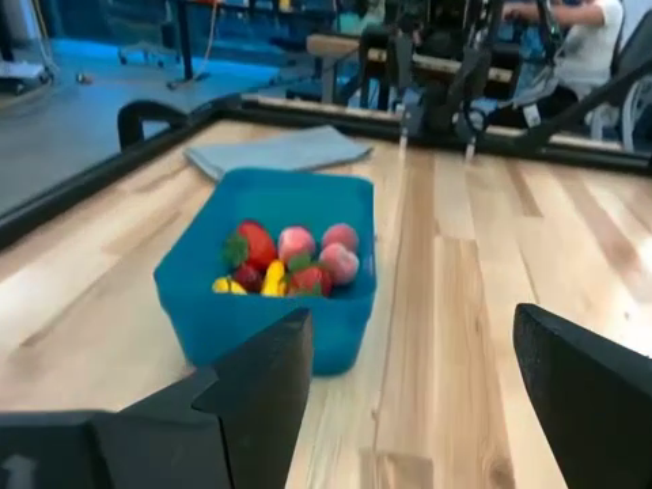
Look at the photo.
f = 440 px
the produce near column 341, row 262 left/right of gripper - left
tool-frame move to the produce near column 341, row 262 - left: 0.034 m, down: 0.071 m and forward: 0.220 m
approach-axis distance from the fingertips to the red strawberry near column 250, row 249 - 0.232 m
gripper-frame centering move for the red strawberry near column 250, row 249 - left: 0.107 m and down: 0.065 m
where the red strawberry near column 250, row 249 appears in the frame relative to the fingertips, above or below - above
